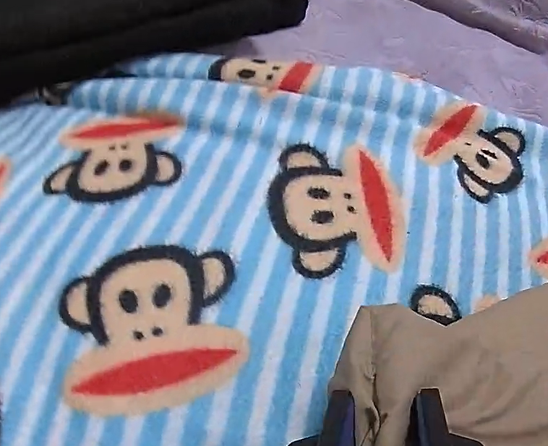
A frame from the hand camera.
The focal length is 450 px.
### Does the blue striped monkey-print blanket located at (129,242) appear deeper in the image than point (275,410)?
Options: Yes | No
Yes

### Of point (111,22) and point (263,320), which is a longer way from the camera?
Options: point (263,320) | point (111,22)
point (111,22)

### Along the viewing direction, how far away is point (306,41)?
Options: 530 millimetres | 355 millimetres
355 millimetres

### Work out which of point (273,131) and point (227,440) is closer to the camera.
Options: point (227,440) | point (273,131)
point (227,440)

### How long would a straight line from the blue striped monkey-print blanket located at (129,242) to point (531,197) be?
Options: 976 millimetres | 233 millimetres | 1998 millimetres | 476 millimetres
233 millimetres

